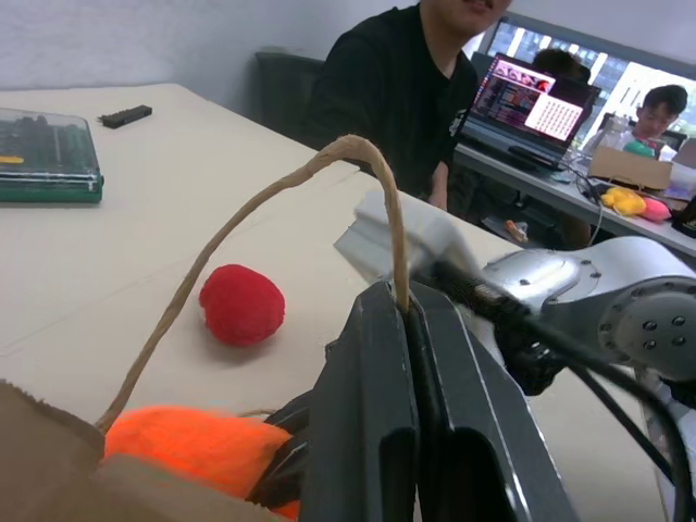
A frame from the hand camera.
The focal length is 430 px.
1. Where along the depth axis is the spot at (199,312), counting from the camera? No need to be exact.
Approximately 36 cm.
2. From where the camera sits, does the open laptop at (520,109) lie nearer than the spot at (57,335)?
No.
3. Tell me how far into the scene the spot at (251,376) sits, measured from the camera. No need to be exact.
Approximately 33 cm.
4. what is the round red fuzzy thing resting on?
the cream-colored table
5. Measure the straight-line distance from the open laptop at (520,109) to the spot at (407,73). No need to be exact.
Approximately 66 cm.
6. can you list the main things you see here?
black gripper, paper bag, red ball, orange plush item, green case, laptop, robot arm, cardboard box, people
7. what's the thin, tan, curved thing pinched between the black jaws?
a twisted paper bag handle
